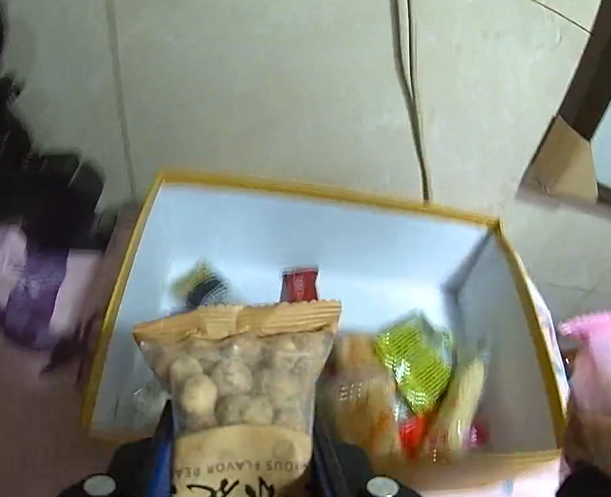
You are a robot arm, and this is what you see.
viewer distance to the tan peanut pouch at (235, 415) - 3.8 in
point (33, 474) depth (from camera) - 9.2 in
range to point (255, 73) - 14.2 in
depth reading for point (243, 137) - 16.3 in
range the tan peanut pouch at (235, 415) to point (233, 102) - 13.6 in
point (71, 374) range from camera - 11.9 in
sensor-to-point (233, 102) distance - 15.0 in
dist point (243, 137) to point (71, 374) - 11.4 in
